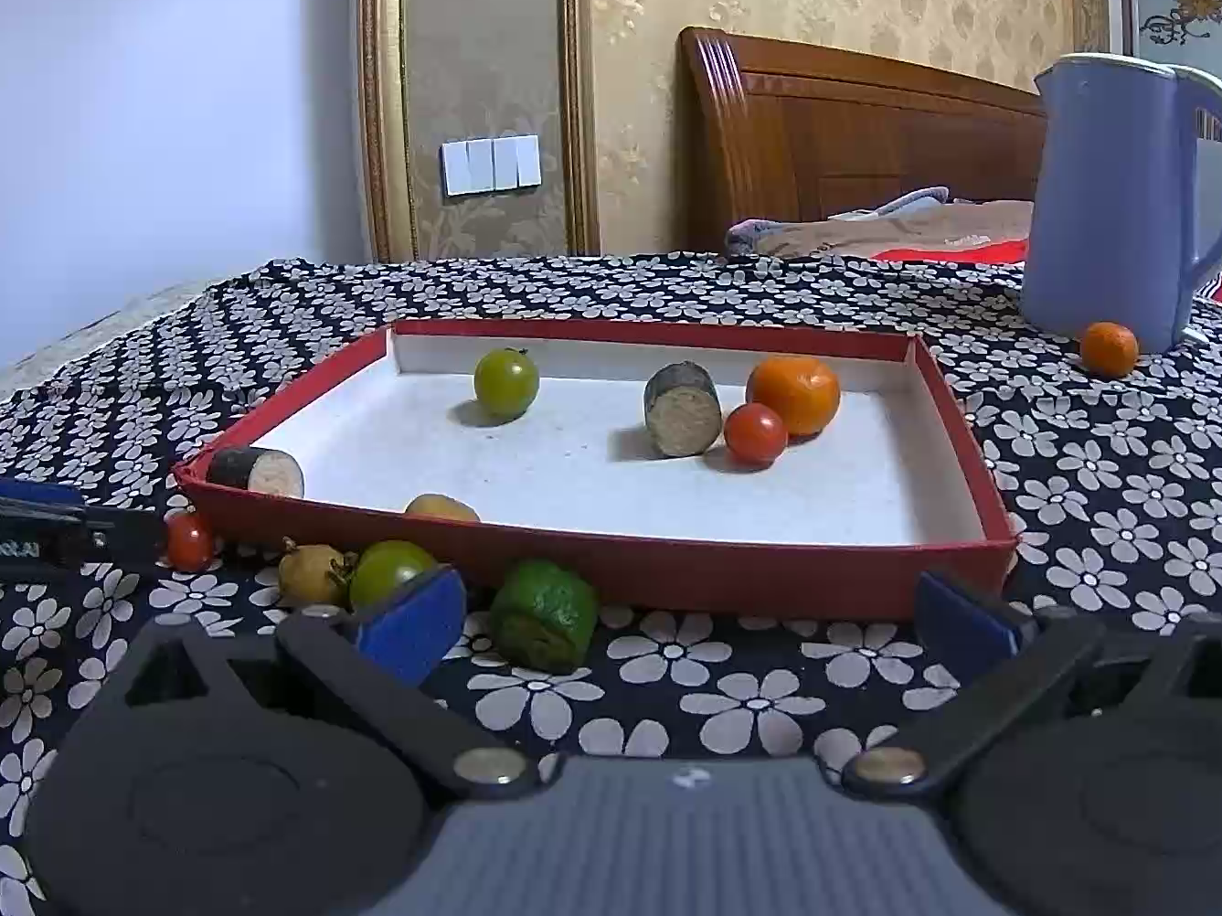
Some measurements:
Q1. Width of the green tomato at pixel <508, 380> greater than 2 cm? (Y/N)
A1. Y.

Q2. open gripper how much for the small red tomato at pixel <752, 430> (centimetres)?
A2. Around 2.8 cm.

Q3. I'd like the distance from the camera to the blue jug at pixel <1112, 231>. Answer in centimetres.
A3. Around 43.7 cm.

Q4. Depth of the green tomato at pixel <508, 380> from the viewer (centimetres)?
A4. Around 33.8 cm.

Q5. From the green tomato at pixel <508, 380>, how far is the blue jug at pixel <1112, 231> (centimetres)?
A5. Around 44.4 cm.

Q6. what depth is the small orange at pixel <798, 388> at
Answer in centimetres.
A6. Around 30.8 cm.

